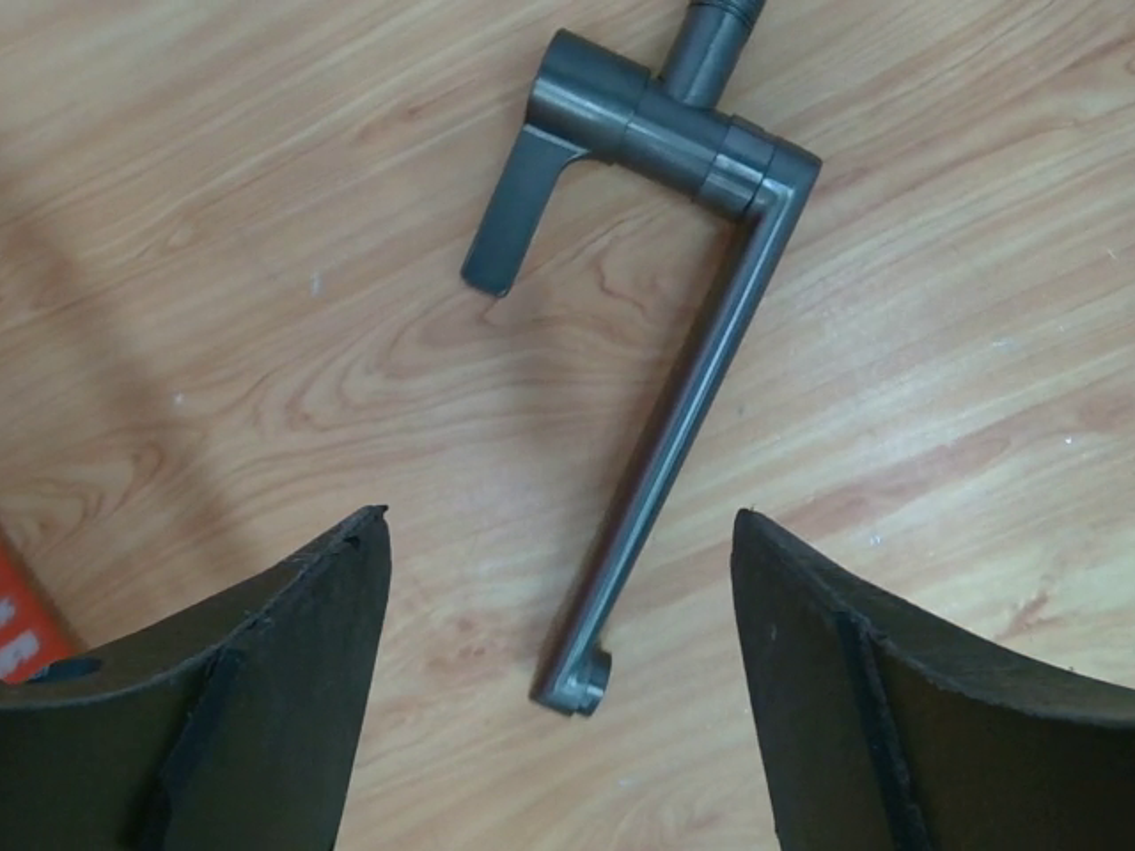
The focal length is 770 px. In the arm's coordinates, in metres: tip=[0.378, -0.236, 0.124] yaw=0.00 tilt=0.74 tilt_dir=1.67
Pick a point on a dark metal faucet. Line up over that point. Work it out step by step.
Dark metal faucet: pixel (628, 119)
Going straight down, the gripper lands at: (589, 433)
Error right in the image ≈ 0.010 m
Error up in the image ≈ 0.094 m
Image right, in the arm's axes = (cos(yaw), sin(yaw)) = (cos(0.00), sin(0.00)) = (1.000, 0.000)
Image up, in the arm's axes = (-sin(yaw), cos(yaw)) = (0.000, 1.000)
Move = error right * image right + error up * image up = 0.010 * (1.000, 0.000) + 0.094 * (0.000, 1.000) = (0.010, 0.094) m
New position = tip + move = (0.378, -0.236) + (0.010, 0.094) = (0.388, -0.142) m
Distance to move = sqrt(0.010^2 + 0.094^2) = 0.095 m
Already lined up (within 0.02 m)? 0.095 >= 0.02, so no
